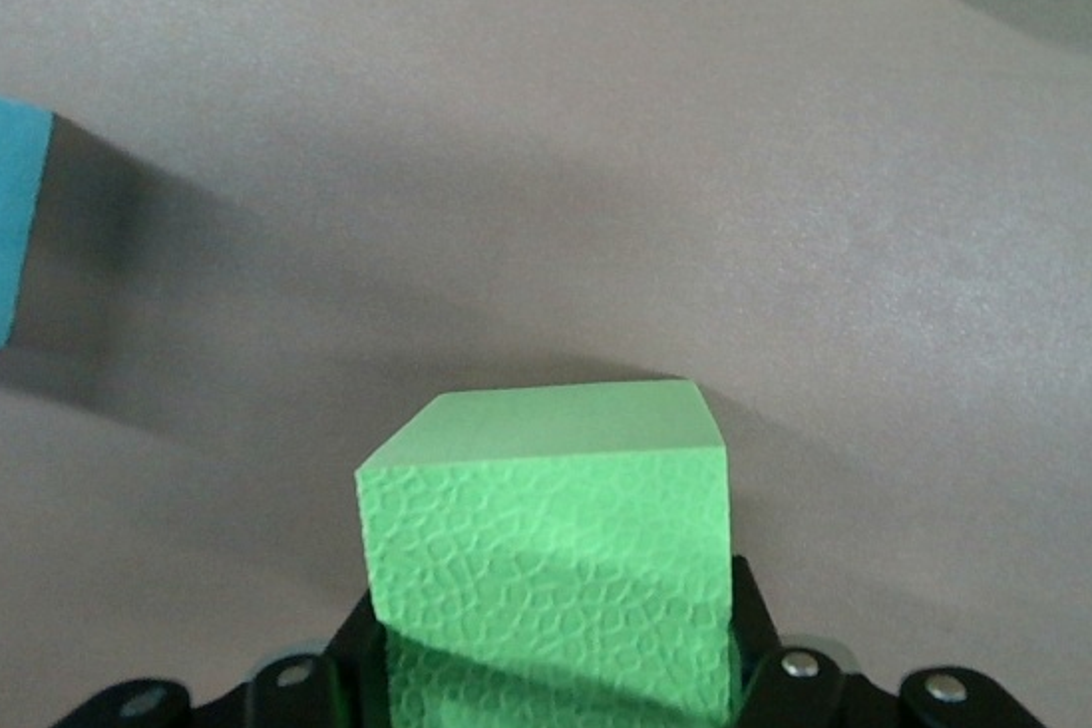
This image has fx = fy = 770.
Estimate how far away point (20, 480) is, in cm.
19.3
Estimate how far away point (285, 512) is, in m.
0.190
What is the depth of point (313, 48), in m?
0.178
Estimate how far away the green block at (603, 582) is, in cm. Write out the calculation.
Physical span ≈ 5.7 cm
Endpoints: (373, 595), (728, 576)
Span in pixels = √((728 - 373)² + (595 - 576)²) = 356 px
Depth = focal length · physical span / span in pixels = 770 · 5.7 / 356 = 12.3 cm
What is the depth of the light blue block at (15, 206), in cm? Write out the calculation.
Physical span ≈ 5.0 cm
Endpoints: (15, 104), (15, 311)
Span in pixels = 311 - 104 = 207 px
Depth = focal length · physical span / span in pixels = 770 · 5.0 / 207 = 18.6 cm
